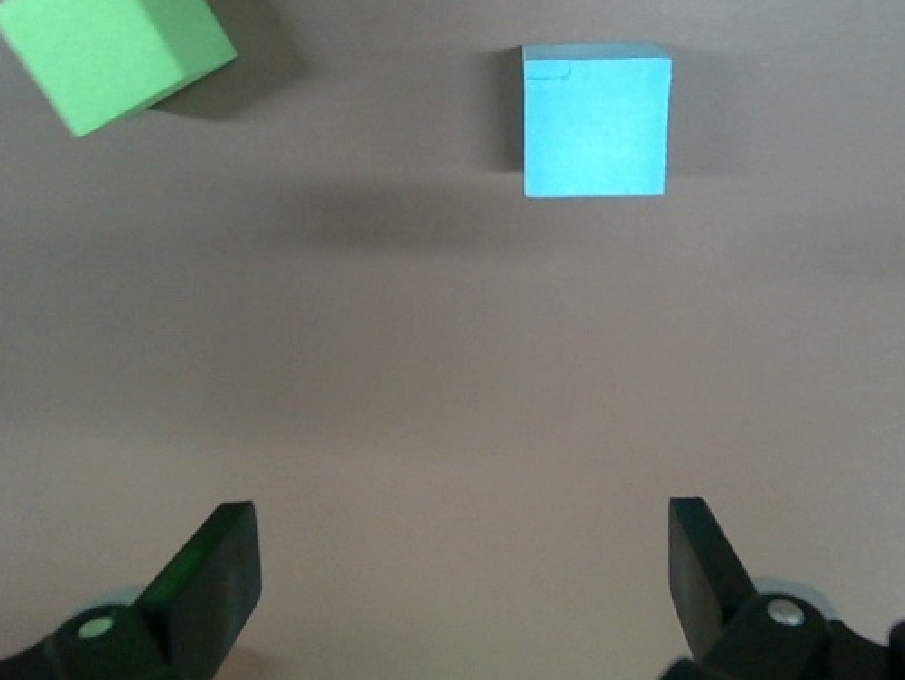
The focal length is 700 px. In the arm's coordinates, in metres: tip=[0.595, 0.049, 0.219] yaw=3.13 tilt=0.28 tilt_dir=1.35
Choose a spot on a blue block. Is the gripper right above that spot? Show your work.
Blue block: pixel (593, 96)
Spot straight below the gripper: (512, 204)
Offset right in the image ≈ 0.038 m
Offset up in the image ≈ 0.066 m
Image right, in the arm's axes = (cos(yaw), sin(yaw)) = (cos(3.13), sin(3.13)) = (-1.000, 0.012)
Image up, in the arm's axes = (-sin(yaw), cos(yaw)) = (-0.012, -1.000)
Move = offset right × image right + offset up × image up = 0.038 × (-1.000, 0.012) + 0.066 × (-0.012, -1.000) = (-0.039, -0.066) m
Target = tip + move = (0.595, 0.049) + (-0.039, -0.066) = (0.556, -0.017) m
Distance to move = √((-0.039)² + (-0.066)²) = 0.077 m
Lined up (within 0.02 m)? 0.077 ≥ 0.02, so no
